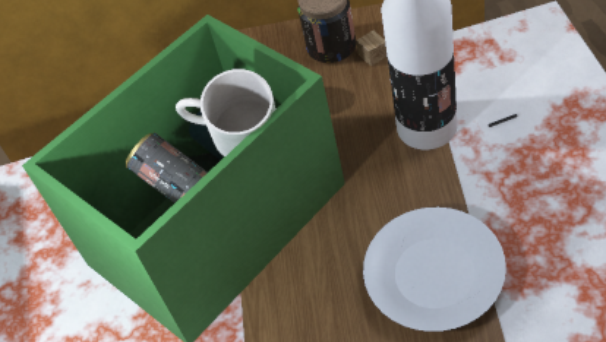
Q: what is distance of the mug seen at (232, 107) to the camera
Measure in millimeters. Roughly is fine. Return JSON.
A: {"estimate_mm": 1143}
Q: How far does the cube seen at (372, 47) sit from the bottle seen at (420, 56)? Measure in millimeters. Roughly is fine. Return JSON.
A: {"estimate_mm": 249}
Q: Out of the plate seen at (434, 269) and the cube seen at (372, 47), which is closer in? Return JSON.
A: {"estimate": "plate"}
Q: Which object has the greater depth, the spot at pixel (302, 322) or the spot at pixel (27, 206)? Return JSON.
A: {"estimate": "spot at pixel (27, 206)"}
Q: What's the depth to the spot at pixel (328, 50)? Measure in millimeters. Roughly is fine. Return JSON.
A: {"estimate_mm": 1363}
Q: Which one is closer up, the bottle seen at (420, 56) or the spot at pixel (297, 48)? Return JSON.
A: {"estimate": "bottle seen at (420, 56)"}
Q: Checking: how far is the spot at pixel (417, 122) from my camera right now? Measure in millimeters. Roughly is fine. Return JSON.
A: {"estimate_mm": 1214}
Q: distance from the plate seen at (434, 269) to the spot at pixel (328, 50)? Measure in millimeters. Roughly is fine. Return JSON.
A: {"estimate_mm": 404}
